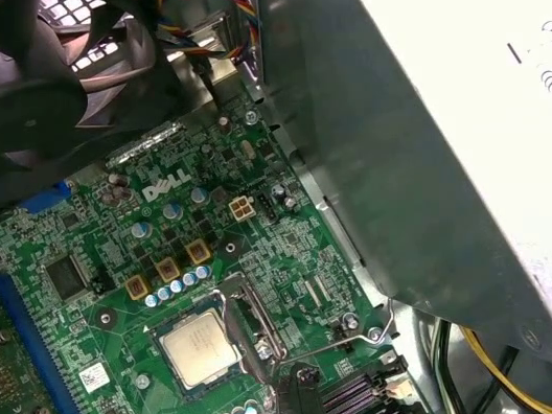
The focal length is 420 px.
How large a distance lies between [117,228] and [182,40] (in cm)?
10.2

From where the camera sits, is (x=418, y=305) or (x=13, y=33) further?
(x=418, y=305)

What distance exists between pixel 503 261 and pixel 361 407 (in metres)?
0.152

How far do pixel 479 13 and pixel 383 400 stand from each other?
0.182m

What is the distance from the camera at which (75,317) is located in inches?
8.40

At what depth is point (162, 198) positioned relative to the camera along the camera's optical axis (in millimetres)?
221

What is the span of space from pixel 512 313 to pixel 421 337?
142 millimetres

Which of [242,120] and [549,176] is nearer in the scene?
[549,176]

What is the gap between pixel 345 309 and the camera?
0.215 m

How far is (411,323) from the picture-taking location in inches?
8.80

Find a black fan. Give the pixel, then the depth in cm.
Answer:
(32, 91), 11.5 cm

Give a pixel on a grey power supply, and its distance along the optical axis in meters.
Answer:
(460, 122), 0.081 meters

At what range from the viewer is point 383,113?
0.332 ft

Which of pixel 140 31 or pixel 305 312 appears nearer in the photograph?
pixel 140 31

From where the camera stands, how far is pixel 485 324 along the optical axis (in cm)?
10.9

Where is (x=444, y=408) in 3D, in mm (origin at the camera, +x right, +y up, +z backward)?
(87, -104, -209)

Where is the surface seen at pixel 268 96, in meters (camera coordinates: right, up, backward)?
(-0.004, 0.060, -0.229)

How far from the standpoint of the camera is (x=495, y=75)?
81 millimetres

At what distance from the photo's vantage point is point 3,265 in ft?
0.708
